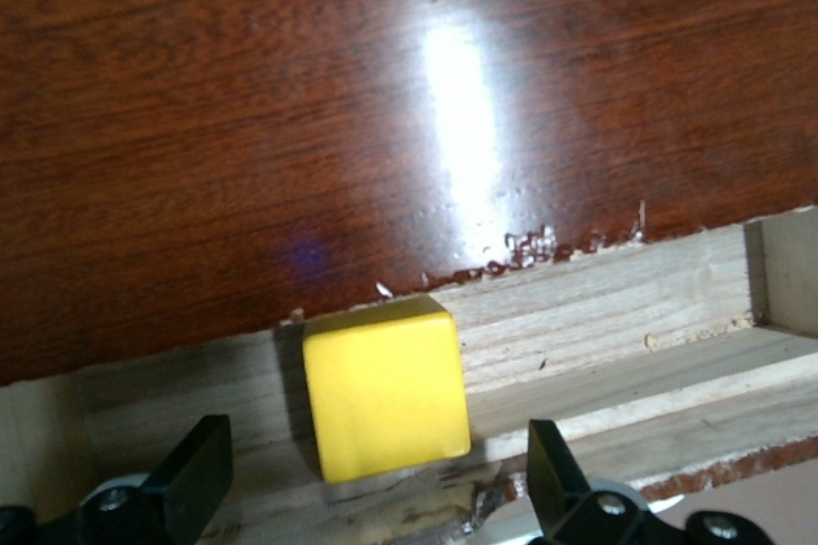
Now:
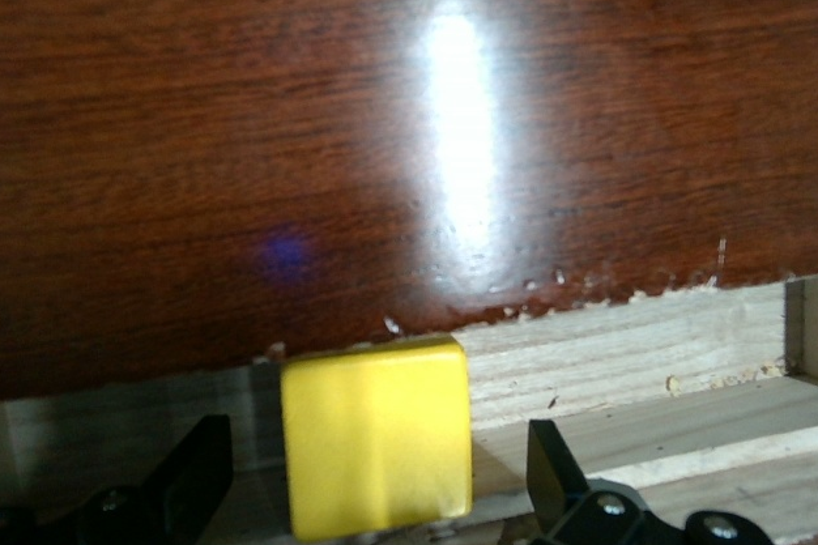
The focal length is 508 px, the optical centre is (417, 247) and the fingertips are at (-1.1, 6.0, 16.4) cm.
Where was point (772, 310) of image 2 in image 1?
[736, 268]
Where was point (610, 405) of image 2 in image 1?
[595, 364]
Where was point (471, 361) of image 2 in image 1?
[467, 332]
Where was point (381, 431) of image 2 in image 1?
[387, 388]
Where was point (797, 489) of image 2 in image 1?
[752, 416]
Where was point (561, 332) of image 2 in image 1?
[544, 302]
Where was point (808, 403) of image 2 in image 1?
[769, 346]
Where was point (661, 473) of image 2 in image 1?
[636, 413]
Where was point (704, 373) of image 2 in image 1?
[679, 329]
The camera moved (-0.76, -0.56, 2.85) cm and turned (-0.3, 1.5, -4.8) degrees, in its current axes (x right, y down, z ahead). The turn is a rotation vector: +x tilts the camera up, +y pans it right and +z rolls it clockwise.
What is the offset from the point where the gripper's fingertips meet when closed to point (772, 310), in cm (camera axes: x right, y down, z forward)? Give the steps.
Match in image 1: (736, 268)
Lens distortion: small
Corrected for the turn = (736, 268) rotated by (0.3, -1.5, 4.8) degrees = (715, 291)
Parallax in x = 715 - 772 = -57 px
Pixels from centre = 715 - 417 = 298 px
Depth = (focal length · move right - pixels from centre · move ahead) / parallax = (508 · (-0.76) - 298 · 2.85) / (-57) = (-386.08 - 849.3) / (-57) = -1235.38 / (-57) = 21.7 cm
Right of the camera ≈ 15.4 cm
Down from the camera ≈ 2.7 cm
From the fingertips = (right, down, depth) - fingertips = (15.4, 2.7, 21.7) - (-1.1, 6.0, 16.4) = (16.5, -3.3, 5.3) cm
Would closing now pinch that exact spot? no
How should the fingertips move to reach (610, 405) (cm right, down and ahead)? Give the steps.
Match in image 1: (595, 364)
Lens distortion: small
Corrected for the turn = (595, 364) rotated by (0.3, -1.5, 4.8) degrees = (570, 374)
Parallax in x = 570 - 610 = -40 px
Pixels from centre = 570 - 417 = 153 px
Depth = (focal length · move right - pixels from centre · move ahead) / parallax = (508 · (-0.76) - 153 · 2.85) / (-40) = (-386.08 - 436.05) / (-40) = -822.13 / (-40) = 20.6 cm
Right of the camera = (x - centre x) · depth / focal length = (610 - 417) · 20.6 / 508 = 7.8 cm
Down from the camera = (y - centre y) · depth / focal length = (405 - 247) · 20.6 / 508 = 6.4 cm
From the fingertips = (right, down, depth) - fingertips = (7.8, 6.4, 20.6) - (-1.1, 6.0, 16.4) = (8.9, 0.4, 4.2) cm
Would closing now pinch that exact spot? no
